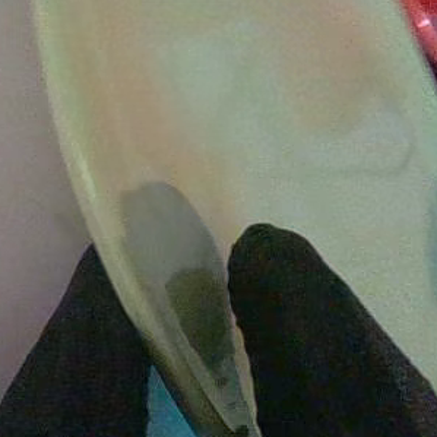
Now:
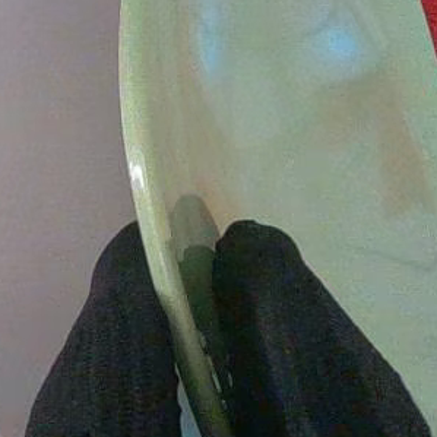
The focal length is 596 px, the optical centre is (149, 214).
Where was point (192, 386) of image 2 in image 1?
on the gripper
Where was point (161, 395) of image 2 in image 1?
on the gripper
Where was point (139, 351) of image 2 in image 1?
on the gripper
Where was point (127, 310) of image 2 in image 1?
on the gripper
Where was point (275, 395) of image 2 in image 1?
on the gripper
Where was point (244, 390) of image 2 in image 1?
on the gripper
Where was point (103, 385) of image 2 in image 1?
on the gripper
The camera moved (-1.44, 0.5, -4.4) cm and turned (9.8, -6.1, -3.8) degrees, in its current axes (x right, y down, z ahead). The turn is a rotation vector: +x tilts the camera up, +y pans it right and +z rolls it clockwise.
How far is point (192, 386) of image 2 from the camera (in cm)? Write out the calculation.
In image 1: it moves with the camera, so can't triangulate
Depth ~ 7.3 cm
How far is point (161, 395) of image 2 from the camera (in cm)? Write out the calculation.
In image 1: it moves with the camera, so can't triangulate
Depth ~ 6.4 cm
